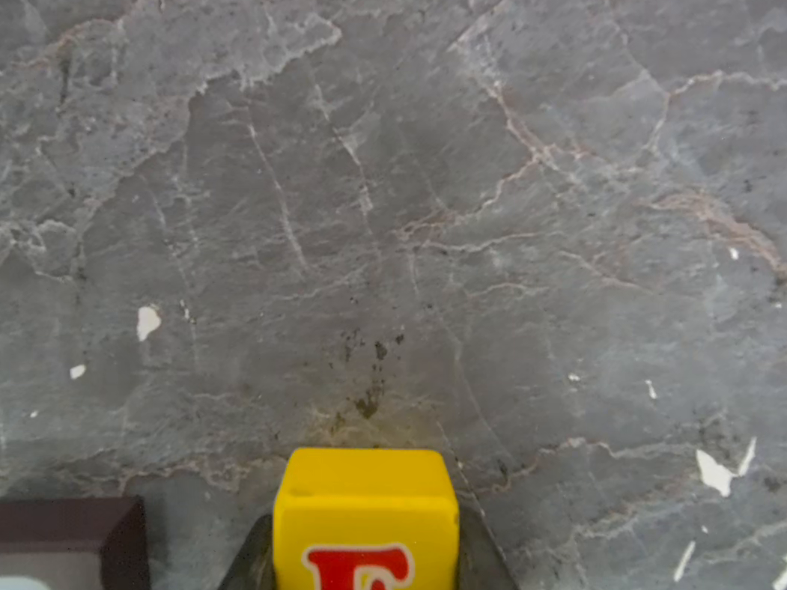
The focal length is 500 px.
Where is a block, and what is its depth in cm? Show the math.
Position in the image: (365, 506)
Edges: (274, 566), (455, 569)
Size in the image = √((455 - 274)² + (569 - 566)²) = 181 px
Actual size ≈ 2.7 cm
Depth = focal length × actual size / size in the image = 500 × 2.7 / 181 = 7.5 cm
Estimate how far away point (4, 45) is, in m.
0.089
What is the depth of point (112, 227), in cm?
9.1
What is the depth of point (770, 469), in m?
0.092
